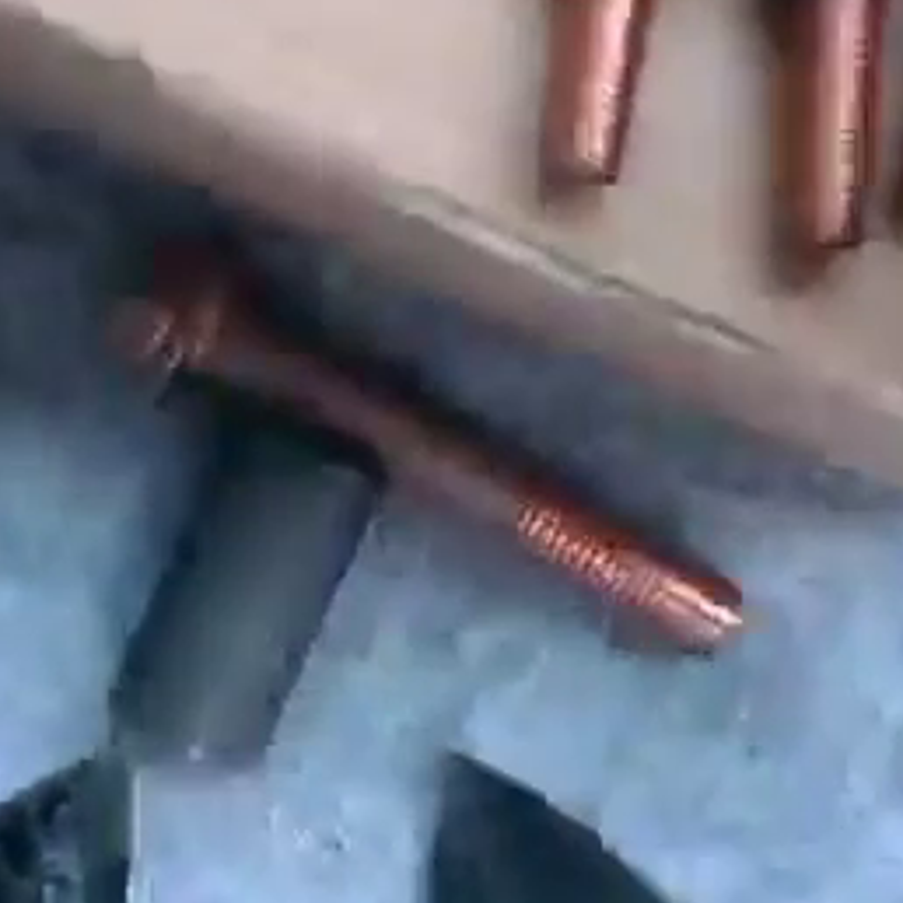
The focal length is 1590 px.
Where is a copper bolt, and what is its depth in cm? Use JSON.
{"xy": [194, 327], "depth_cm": 17.6}
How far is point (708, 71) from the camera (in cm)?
17.5
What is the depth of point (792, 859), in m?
0.177
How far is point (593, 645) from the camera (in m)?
0.178
